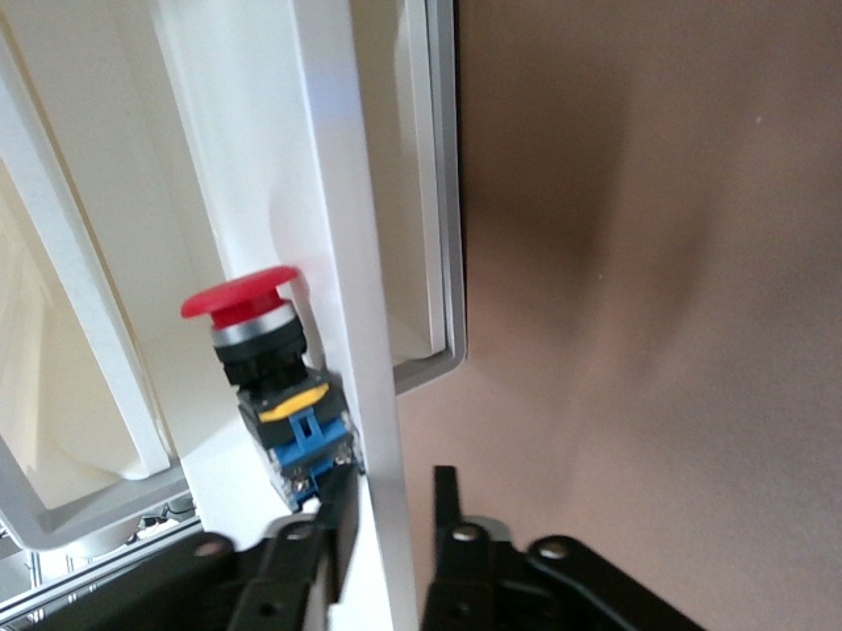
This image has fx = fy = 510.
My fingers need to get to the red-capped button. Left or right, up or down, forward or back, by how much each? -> The fingertips need to go 4.0 centimeters to the left, 7.1 centimeters up and 1.2 centimeters back.
